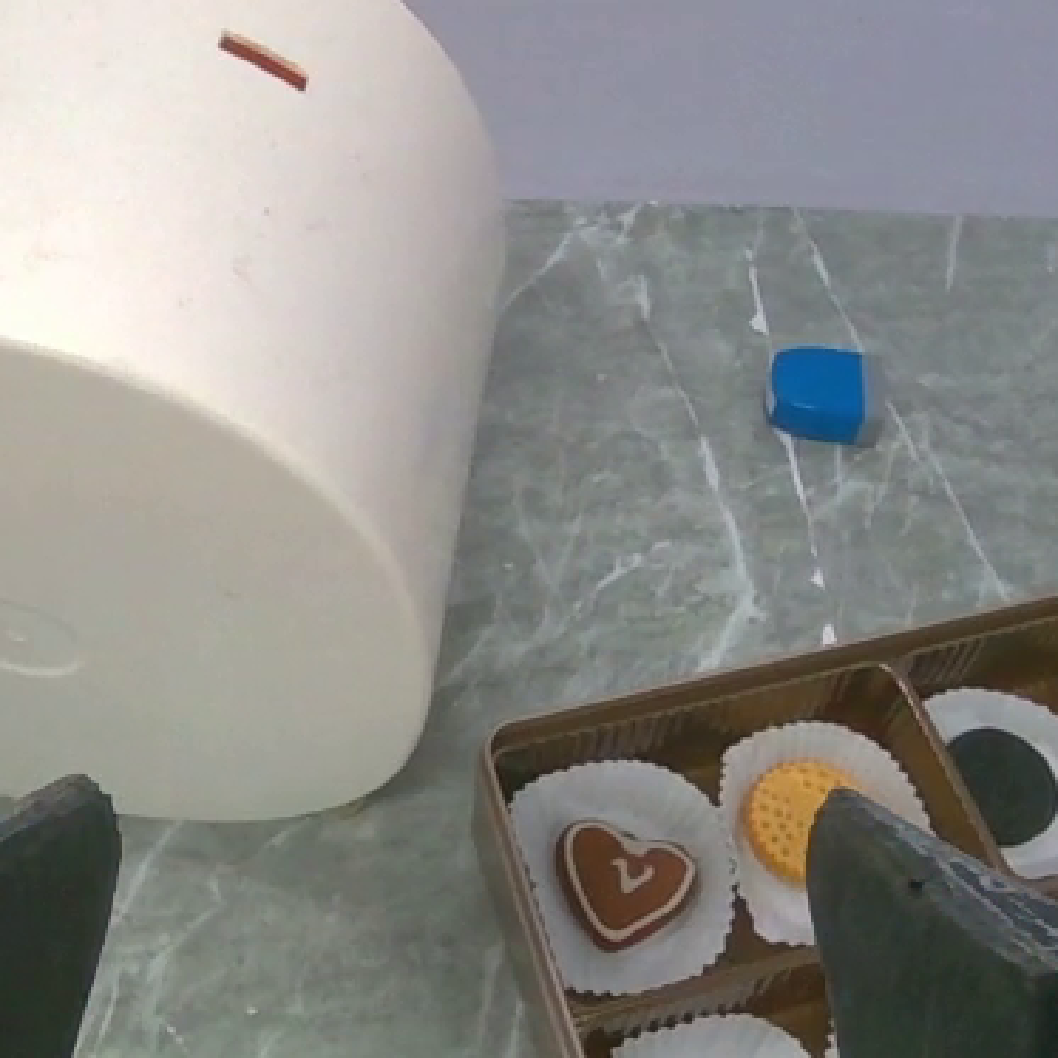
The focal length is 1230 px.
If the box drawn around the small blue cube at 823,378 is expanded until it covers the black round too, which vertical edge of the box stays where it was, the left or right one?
Left

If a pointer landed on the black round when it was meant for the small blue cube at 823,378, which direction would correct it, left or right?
Left

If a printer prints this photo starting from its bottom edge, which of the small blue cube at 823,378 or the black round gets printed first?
The black round

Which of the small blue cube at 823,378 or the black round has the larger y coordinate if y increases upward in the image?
The small blue cube

